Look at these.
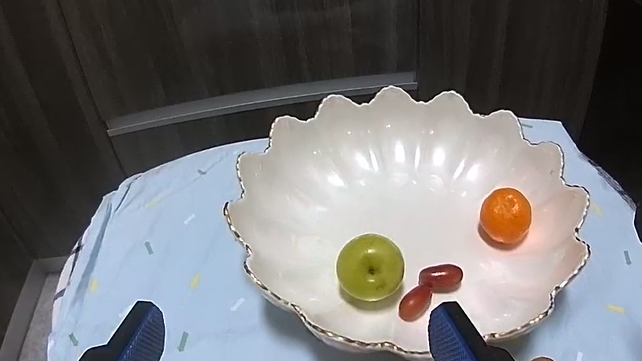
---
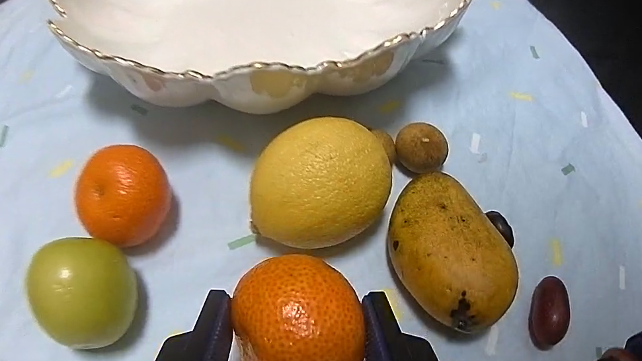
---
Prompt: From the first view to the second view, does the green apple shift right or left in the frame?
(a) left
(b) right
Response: (a)

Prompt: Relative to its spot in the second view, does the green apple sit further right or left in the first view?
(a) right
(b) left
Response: (a)

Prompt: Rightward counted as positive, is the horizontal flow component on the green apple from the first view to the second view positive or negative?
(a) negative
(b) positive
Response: (a)

